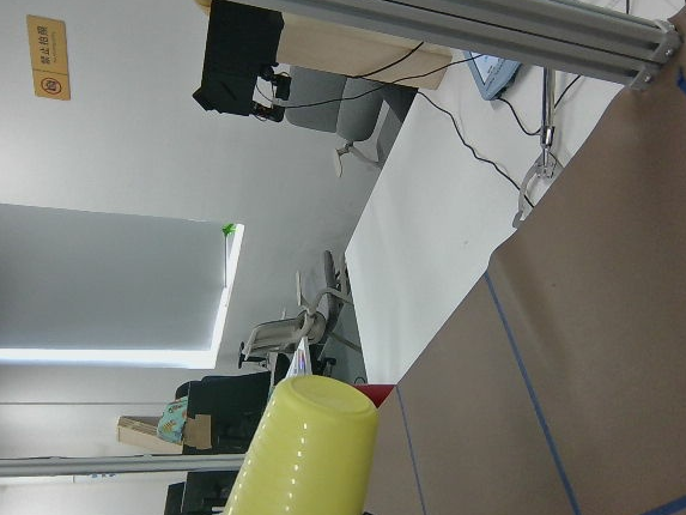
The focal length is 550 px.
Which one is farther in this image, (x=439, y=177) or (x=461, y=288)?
(x=439, y=177)

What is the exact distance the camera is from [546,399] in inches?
28.88

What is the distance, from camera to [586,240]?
0.683 m

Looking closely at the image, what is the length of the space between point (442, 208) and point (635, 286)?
676mm

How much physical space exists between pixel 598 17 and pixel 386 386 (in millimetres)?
1037

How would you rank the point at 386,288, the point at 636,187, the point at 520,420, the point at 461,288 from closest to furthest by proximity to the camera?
the point at 636,187, the point at 520,420, the point at 461,288, the point at 386,288

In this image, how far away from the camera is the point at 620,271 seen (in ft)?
2.065

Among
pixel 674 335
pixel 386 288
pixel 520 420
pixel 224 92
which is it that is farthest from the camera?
pixel 386 288

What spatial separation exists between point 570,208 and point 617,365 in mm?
204

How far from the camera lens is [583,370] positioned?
0.674 metres

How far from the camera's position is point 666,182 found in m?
0.579

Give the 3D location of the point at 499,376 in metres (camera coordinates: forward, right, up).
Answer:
(0.835, 0.235, -0.179)

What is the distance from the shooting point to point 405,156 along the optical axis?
1.482 m

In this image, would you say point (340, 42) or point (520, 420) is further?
point (340, 42)

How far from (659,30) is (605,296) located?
0.289 metres

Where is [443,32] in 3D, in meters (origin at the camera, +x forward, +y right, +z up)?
(0.516, 0.094, 0.210)

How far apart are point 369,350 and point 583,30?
1.207 metres

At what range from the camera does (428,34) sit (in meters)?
0.515

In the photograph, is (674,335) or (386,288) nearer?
(674,335)

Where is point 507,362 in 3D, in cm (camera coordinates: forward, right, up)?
(82.1, 24.2, -15.5)

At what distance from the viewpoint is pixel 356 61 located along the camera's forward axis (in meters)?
1.243

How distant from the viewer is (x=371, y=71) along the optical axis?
1263mm

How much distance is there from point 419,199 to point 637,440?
0.863 metres
